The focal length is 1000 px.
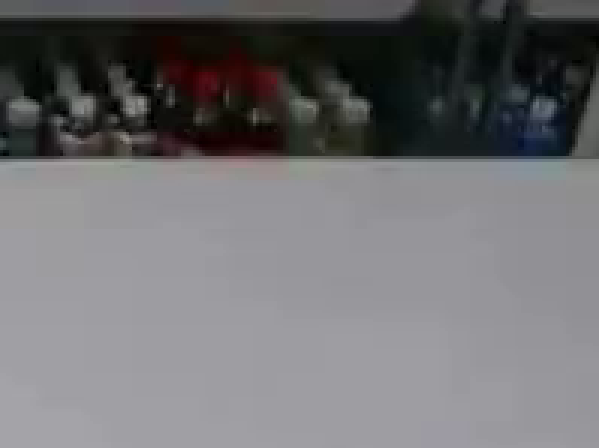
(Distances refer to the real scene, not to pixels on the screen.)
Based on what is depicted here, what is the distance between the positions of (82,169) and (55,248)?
84mm

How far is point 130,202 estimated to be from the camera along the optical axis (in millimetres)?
454

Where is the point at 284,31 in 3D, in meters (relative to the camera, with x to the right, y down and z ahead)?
(-0.031, -0.264, 1.467)

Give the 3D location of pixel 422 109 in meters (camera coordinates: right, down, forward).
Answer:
(0.141, -0.137, 1.340)

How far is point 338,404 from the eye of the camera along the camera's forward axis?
13.32 inches

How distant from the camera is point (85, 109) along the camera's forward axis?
4.030 feet

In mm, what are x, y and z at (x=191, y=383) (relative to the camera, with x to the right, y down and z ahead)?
(-36, 53, 334)

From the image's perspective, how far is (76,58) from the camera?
1.38 m

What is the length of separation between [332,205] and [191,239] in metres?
0.08

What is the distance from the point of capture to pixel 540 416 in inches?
13.93

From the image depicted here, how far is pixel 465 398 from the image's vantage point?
0.36m

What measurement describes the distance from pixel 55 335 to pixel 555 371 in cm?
17.8

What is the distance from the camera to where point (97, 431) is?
30.0cm

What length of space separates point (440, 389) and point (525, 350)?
50 millimetres

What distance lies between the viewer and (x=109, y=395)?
319mm

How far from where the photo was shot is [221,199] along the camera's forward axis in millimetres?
473

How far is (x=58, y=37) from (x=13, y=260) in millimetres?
1055
